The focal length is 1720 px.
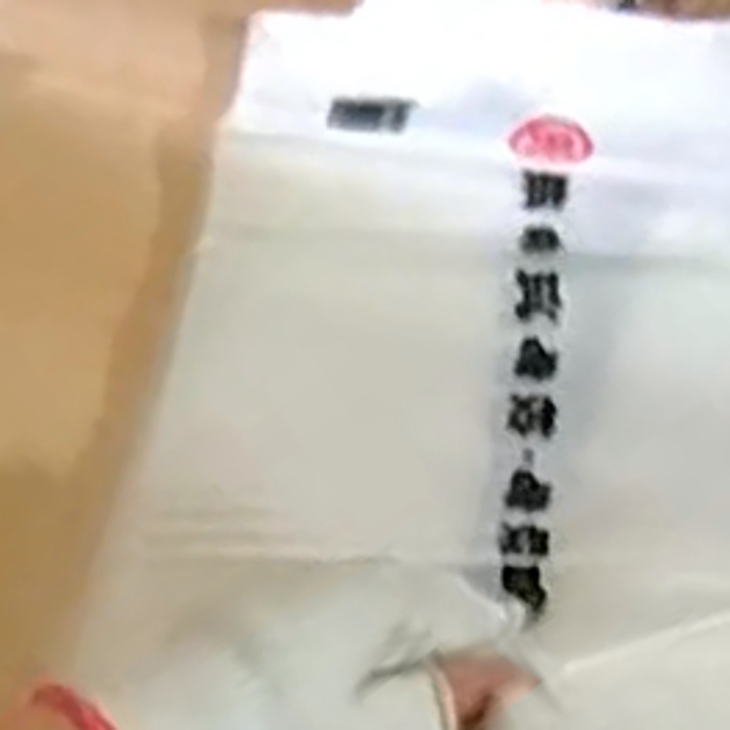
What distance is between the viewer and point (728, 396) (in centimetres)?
69.6

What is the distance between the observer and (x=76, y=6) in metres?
0.886

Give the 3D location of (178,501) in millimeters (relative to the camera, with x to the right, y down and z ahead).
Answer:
(-72, 53, 682)

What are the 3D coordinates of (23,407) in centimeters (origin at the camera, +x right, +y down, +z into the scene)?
(-14.5, 1.8, 75.3)

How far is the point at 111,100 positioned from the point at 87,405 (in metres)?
0.177

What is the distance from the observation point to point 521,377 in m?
0.720

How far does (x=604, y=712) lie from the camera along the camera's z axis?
1.730 feet

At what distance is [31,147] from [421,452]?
27.1cm

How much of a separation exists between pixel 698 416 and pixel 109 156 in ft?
1.046

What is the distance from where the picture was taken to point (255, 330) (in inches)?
29.06

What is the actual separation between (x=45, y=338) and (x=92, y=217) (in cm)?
7.2

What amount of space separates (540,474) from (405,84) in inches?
9.08

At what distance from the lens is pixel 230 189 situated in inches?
30.92

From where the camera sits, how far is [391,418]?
2.310 ft

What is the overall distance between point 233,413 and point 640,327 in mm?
173

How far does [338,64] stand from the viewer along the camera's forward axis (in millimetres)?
830

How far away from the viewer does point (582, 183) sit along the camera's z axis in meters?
0.760

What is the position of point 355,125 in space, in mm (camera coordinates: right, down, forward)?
(-4, -112, 810)
